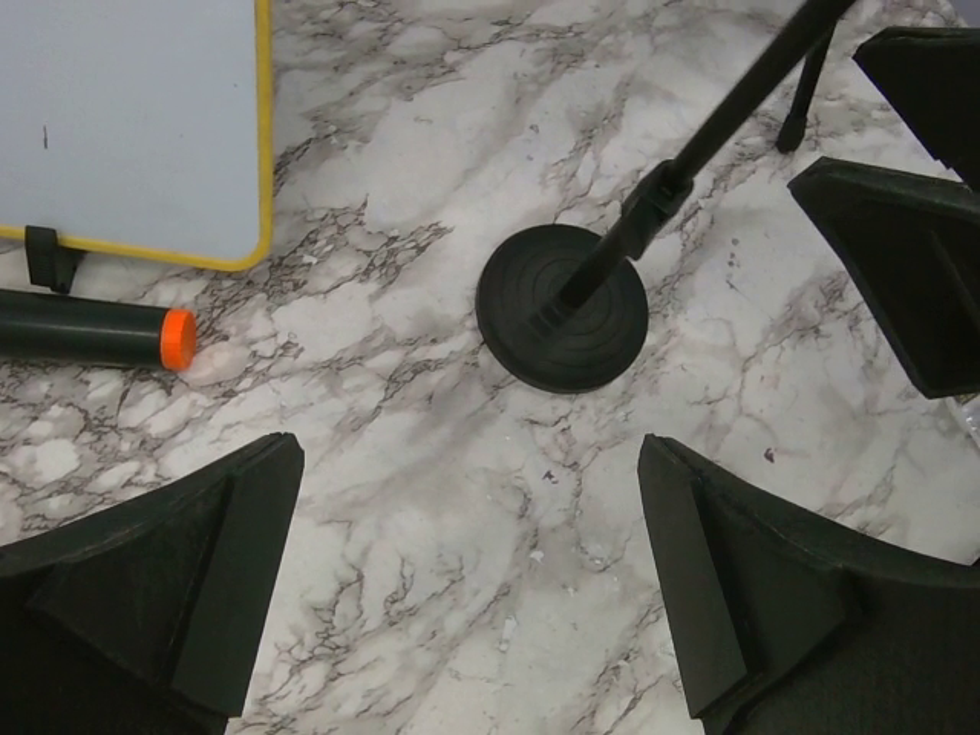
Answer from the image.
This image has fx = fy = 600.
Relative to the jaws, the side-to-side position of the wood-framed whiteboard at (138,100) is 157 millimeters to the left.
To center on the small black round-based mic holder at (562,314), the arm must translate right.
In the gripper's forward direction, the gap from the tips to the small black round-based mic holder at (562,314) measures 182 millimeters.
